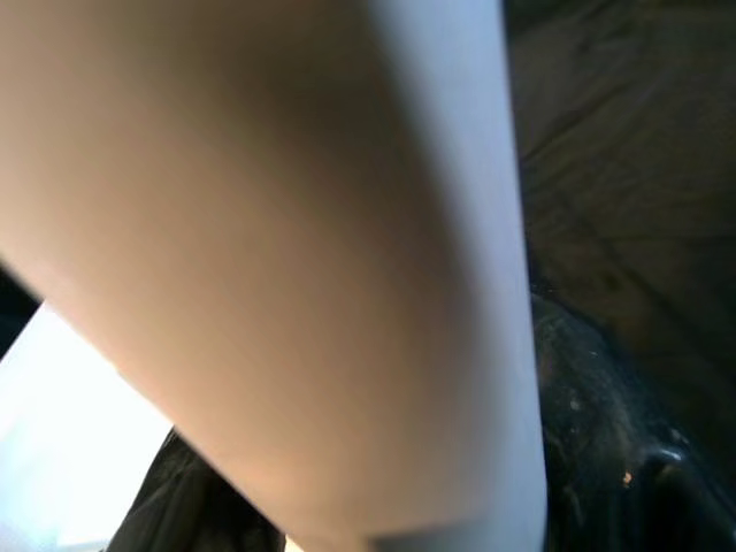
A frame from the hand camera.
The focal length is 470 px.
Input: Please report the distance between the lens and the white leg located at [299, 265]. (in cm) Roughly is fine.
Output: About 5 centimetres.
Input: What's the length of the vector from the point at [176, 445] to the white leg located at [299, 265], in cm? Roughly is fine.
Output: Roughly 3 centimetres in a straight line.
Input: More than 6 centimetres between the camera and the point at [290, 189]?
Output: No
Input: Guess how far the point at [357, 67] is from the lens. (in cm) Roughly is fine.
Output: That's 4 centimetres.
